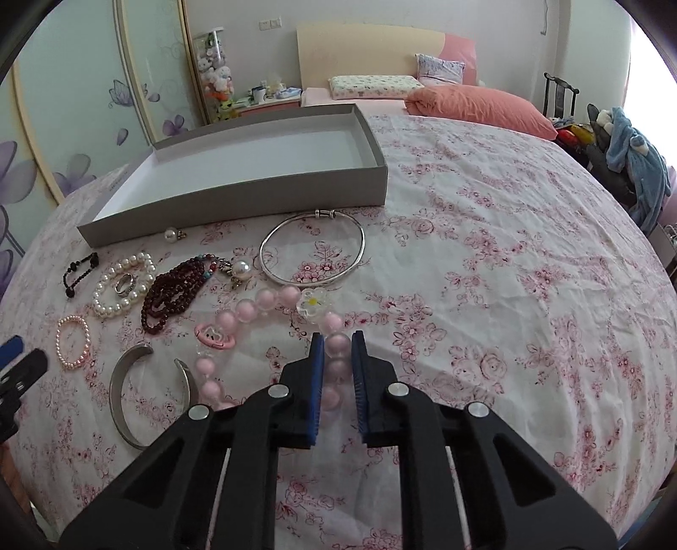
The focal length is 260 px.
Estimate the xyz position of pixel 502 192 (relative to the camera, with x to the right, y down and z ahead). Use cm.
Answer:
(16.1, -8.0, 21.0)

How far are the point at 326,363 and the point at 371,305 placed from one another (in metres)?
0.041

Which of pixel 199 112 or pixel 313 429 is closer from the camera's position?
pixel 313 429

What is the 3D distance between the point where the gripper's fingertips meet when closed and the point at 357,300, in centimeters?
2.9

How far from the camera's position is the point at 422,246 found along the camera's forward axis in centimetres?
16.8

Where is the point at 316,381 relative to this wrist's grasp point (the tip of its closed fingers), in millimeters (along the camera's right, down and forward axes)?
(-8, 0, -44)

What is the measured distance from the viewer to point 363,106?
1290 mm

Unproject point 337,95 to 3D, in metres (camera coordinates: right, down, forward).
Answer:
(0.000, -1.153, 1.395)

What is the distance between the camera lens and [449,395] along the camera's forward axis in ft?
0.350

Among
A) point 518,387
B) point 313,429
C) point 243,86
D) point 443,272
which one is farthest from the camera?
point 243,86

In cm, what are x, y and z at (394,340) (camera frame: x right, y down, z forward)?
(2.9, 3.3, 12.8)

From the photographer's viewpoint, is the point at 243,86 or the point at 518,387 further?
the point at 243,86

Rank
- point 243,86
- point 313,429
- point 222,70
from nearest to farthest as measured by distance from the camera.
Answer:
point 313,429 < point 222,70 < point 243,86

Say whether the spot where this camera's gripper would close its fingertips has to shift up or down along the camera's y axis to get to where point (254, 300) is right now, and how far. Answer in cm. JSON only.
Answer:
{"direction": "up", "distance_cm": 2.2}

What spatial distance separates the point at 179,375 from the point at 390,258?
0.146 meters

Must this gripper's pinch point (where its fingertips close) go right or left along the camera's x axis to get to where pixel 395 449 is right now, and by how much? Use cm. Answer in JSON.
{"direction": "right", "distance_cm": 2.4}

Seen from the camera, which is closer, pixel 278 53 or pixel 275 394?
pixel 275 394

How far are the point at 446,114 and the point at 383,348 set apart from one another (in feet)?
3.573

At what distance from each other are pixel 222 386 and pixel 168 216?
0.150 metres

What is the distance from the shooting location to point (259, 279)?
158 millimetres

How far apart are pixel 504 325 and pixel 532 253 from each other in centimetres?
7.8

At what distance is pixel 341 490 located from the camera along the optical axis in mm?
83

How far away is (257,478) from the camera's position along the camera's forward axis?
0.144ft

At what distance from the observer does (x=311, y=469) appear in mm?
90

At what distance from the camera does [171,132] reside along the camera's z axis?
1.295 metres

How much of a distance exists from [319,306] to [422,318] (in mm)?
56

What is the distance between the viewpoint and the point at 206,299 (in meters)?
0.150
